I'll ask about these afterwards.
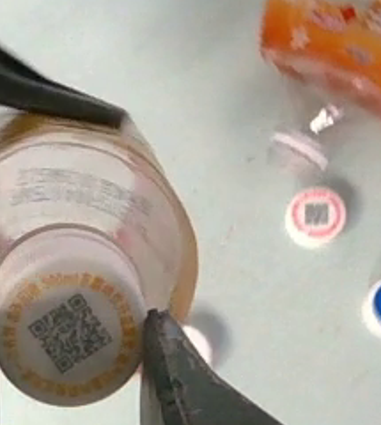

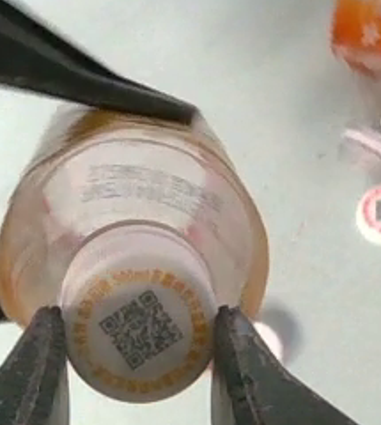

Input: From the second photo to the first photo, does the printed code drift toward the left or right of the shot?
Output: left
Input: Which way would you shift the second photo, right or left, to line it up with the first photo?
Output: left
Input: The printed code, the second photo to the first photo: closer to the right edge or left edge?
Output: left edge
